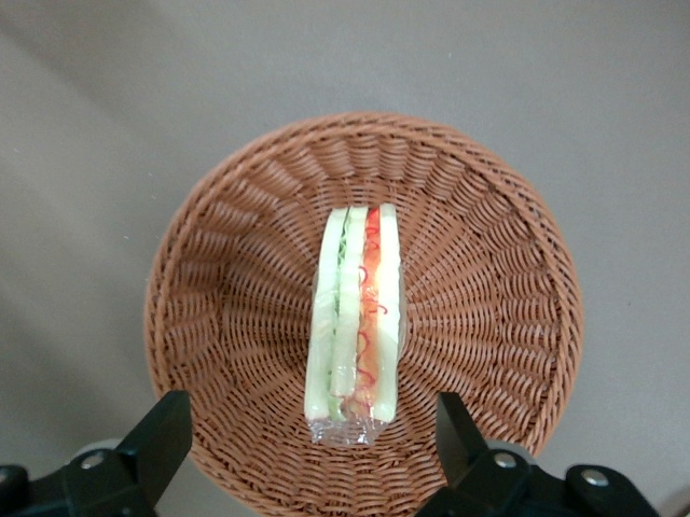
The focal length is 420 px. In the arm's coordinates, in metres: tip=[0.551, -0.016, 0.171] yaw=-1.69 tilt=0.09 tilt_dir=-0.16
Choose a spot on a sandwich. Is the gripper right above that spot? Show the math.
Sandwich: at (354, 323)
Going straight down, the gripper lands at: (323, 357)
Offset right in the picture ≈ 0.016 m
Offset up in the picture ≈ 0.014 m
Picture right, in the arm's axes = (cos(yaw), sin(yaw)) = (cos(-1.69), sin(-1.69)) = (-0.119, -0.993)
Picture up, in the arm's axes = (-sin(yaw), cos(yaw)) = (0.993, -0.119)
Move = offset right * picture right + offset up * picture up = 0.016 * (-0.119, -0.993) + 0.014 * (0.993, -0.119) = (0.012, -0.018) m
Goal = tip + move = (0.551, -0.016) + (0.012, -0.018) = (0.563, -0.034) m
Distance to move = sqrt(0.012^2 + (-0.018)^2) = 0.022 m
Lined up (within 0.02 m)? 0.022 >= 0.02, so no
